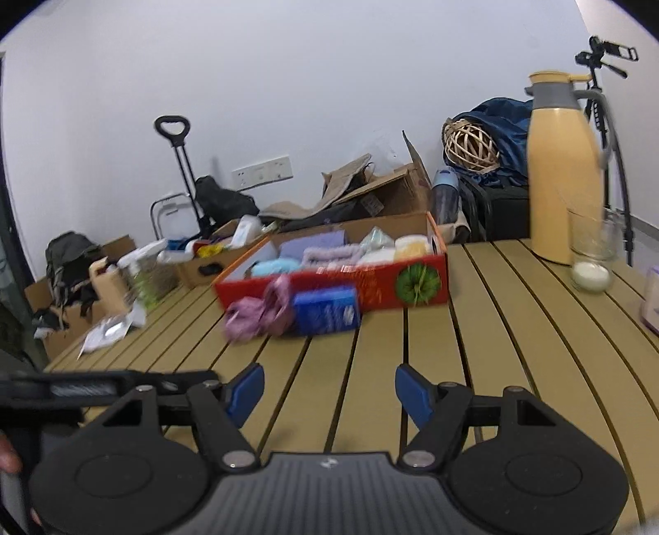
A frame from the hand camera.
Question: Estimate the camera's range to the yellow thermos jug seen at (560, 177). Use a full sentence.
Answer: From where the picture was taken, the yellow thermos jug seen at (560, 177) is about 12.7in away.

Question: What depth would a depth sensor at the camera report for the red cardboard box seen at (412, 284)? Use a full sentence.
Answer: The distance from the camera to the red cardboard box seen at (412, 284) comes out to 14.0in.

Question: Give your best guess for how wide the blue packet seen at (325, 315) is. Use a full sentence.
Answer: A gripper closing on the blue packet seen at (325, 315) needs an opening of about 3.0in.

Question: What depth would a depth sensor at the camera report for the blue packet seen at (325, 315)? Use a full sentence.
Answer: The blue packet seen at (325, 315) is at a depth of 13.9in.

